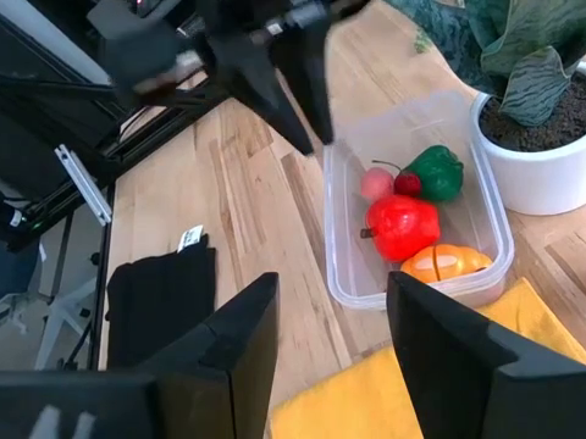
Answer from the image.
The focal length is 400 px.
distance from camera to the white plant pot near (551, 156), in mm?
255
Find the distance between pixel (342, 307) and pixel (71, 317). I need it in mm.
1906
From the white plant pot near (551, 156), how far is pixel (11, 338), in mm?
2034
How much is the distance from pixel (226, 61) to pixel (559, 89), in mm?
204
